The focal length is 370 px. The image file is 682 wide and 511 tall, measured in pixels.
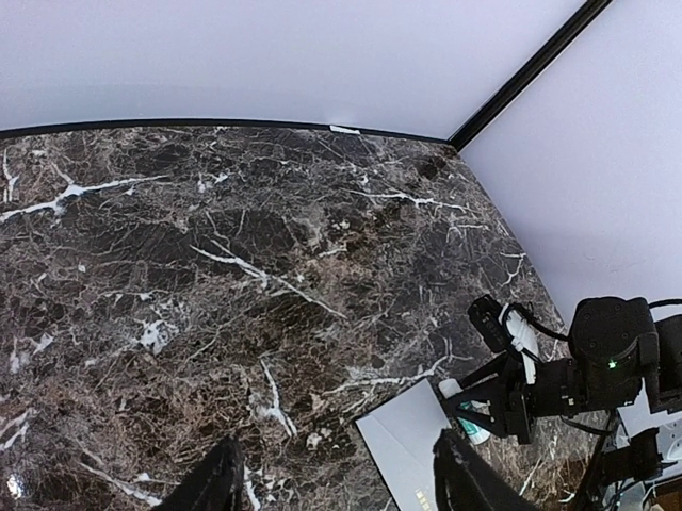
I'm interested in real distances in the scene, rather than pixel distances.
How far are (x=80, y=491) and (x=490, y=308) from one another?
365 millimetres

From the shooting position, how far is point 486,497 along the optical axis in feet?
0.200

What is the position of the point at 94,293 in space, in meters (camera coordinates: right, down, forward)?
(-0.193, 0.030, 0.253)

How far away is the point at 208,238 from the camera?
0.338 metres

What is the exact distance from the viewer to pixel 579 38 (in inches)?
22.23

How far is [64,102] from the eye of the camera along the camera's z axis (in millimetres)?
299

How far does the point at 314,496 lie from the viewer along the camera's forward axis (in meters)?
0.258

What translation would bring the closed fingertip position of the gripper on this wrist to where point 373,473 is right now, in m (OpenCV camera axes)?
(0.035, 0.144, 0.201)

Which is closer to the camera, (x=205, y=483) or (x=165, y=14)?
(x=205, y=483)

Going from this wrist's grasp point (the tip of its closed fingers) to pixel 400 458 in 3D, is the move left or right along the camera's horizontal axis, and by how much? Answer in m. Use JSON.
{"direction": "right", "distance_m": 0.063}

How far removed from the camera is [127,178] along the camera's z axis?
323mm

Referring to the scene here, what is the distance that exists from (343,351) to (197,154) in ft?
0.879

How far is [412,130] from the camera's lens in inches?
28.16

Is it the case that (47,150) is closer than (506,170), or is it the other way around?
(47,150)

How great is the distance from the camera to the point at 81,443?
192 millimetres

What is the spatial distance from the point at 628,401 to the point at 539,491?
241 mm

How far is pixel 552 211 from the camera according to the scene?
70.1 cm

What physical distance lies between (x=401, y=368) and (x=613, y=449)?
0.565m

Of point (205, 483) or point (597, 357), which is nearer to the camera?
point (205, 483)

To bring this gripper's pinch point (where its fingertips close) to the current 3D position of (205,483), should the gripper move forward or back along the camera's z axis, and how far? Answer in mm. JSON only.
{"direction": "back", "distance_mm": 23}

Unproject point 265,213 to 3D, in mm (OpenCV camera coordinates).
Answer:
(-72, -47, 393)

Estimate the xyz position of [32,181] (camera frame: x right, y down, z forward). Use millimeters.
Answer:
(-285, -72, 262)

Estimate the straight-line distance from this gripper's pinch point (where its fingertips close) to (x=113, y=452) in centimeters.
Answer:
21.0

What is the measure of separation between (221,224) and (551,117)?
72.0cm

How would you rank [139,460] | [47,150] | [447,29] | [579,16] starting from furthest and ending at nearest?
[579,16] → [447,29] → [47,150] → [139,460]

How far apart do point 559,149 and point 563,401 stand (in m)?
0.604

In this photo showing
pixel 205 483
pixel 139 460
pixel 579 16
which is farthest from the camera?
pixel 579 16
